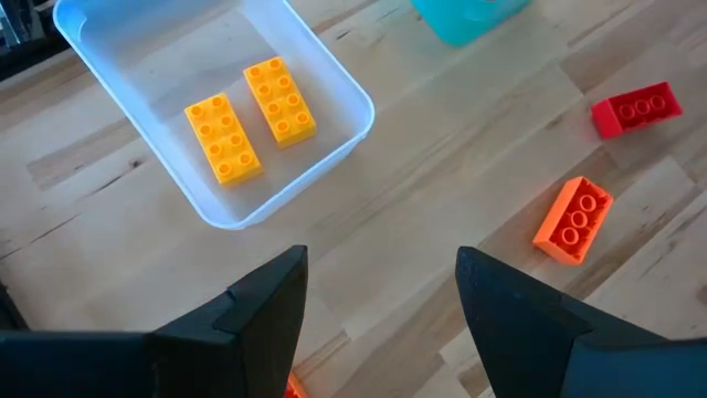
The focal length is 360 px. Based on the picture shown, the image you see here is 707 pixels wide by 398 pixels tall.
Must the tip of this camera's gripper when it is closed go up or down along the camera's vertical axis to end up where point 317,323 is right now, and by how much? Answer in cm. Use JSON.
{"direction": "down", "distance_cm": 7.1}

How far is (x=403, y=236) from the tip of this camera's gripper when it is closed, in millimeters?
177

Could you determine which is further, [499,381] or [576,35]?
[576,35]

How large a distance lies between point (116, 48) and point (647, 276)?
1.538ft

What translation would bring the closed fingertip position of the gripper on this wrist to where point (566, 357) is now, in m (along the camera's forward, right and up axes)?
(-0.048, 0.027, -0.008)

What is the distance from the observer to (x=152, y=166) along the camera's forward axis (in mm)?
273

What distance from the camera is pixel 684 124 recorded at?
33.3cm

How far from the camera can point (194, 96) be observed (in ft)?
0.940

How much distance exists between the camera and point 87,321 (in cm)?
24.9

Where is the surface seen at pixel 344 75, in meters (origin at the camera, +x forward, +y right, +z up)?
(0.236, -0.008, 0.083)

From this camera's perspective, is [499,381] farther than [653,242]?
No

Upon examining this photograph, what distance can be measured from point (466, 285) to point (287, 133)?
20.2 cm

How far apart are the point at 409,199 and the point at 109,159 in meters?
0.234

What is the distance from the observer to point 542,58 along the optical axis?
0.331 m

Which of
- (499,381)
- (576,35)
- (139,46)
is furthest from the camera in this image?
(576,35)

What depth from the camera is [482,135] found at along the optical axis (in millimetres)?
309

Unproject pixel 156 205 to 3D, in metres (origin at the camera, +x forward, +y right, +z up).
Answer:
(0.268, -0.150, -0.002)

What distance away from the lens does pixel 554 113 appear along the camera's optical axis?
0.320 m

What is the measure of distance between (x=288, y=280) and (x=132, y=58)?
292 mm

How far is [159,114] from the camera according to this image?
0.281m

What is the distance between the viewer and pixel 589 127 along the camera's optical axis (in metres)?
0.321

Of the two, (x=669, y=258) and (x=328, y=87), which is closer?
(x=328, y=87)

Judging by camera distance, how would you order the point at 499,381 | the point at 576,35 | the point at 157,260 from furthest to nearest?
the point at 576,35 → the point at 157,260 → the point at 499,381

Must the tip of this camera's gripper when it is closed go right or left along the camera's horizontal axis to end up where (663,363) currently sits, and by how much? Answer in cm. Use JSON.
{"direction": "right", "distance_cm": 2.9}

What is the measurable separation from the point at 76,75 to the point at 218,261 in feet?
0.614

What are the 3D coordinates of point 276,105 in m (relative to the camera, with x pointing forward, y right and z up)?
(0.268, -0.059, 0.072)
